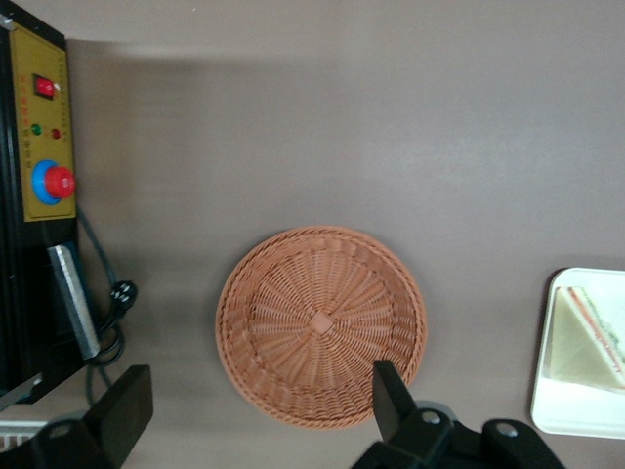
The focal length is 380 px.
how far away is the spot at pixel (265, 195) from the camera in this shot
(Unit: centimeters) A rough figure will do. 56 cm
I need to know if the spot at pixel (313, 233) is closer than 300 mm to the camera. no
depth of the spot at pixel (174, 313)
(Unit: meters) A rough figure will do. 0.58 m
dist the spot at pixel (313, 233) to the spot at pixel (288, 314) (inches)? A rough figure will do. 5 in
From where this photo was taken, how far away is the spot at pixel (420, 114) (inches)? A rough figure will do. 21 in
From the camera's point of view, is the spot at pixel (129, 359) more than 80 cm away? no
